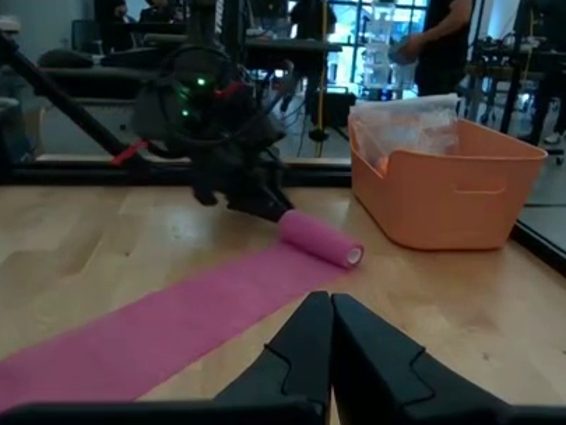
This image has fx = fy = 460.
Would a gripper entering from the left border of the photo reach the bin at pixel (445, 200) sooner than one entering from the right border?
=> no
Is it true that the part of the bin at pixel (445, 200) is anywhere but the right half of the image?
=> no
